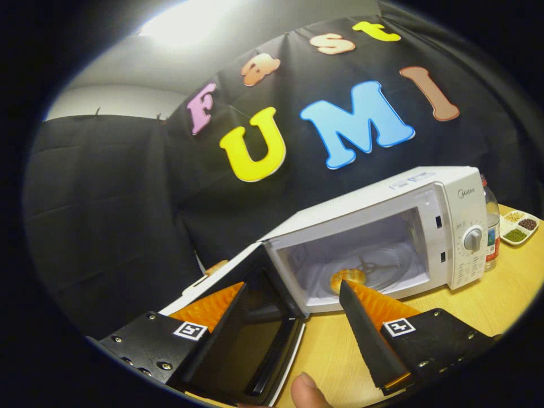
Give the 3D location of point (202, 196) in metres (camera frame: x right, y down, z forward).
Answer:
(-0.338, -0.041, 0.851)

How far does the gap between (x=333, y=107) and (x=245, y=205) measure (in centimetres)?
54.6

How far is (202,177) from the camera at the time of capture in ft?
2.782

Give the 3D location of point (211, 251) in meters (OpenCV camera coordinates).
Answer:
(-0.313, 0.271, 0.876)

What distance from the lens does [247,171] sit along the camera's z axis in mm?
736

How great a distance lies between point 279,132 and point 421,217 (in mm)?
593

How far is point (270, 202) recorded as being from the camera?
71.3cm

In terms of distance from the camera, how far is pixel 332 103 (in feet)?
1.754

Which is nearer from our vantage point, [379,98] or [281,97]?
[379,98]

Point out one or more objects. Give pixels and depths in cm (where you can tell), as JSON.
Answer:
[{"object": "clear bottle", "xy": [492, 226]}, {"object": "glass turntable", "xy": [379, 266]}, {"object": "white divided dish", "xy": [518, 226]}, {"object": "white microwave", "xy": [425, 226], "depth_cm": 19.7}, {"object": "wooden table", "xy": [515, 294]}, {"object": "small golden bun", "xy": [348, 277]}]

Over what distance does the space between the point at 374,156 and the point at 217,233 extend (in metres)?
0.748

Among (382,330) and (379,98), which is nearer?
(382,330)

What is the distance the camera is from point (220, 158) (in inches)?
31.18

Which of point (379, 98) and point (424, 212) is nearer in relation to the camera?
point (424, 212)

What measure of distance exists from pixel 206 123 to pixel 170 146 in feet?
1.026

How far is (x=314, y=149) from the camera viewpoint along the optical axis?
1.972 ft

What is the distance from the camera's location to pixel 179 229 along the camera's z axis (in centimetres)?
88.4

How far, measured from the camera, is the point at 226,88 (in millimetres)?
759
